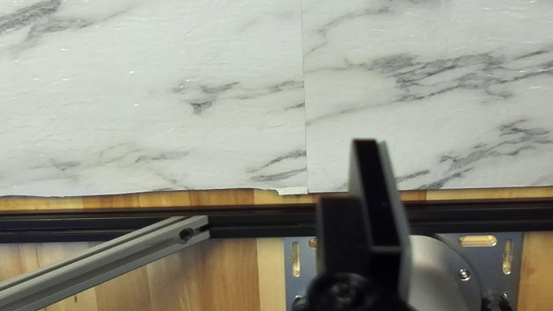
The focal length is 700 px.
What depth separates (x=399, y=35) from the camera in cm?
49.7

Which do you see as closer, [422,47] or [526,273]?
[422,47]

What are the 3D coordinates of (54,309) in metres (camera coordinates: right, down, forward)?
(-0.186, 0.129, 0.591)

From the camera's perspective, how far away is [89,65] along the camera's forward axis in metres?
0.513

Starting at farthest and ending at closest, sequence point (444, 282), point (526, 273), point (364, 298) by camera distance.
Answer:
point (526, 273), point (444, 282), point (364, 298)

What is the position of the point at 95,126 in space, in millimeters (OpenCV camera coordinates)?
(-136, -22, 528)

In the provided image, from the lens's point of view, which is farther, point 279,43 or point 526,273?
point 526,273

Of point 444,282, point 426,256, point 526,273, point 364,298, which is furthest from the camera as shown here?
point 526,273

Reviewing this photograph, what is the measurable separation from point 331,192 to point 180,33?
0.164 m

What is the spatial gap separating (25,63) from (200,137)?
13.8 cm

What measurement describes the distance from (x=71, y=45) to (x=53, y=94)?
0.132 feet

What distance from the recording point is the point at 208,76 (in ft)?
1.679

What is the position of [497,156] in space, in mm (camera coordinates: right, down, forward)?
(165, 1, 524)

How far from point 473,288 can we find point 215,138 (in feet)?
0.764

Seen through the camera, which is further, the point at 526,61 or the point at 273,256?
the point at 273,256

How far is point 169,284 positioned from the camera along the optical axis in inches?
22.78

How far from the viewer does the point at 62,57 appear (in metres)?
0.511

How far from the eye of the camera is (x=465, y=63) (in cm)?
50.2

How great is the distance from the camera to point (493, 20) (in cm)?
49.0

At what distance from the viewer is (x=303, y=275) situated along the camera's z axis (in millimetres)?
567

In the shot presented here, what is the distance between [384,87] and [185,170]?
0.533ft

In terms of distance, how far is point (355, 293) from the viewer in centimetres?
10.5

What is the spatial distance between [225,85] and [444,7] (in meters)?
0.165
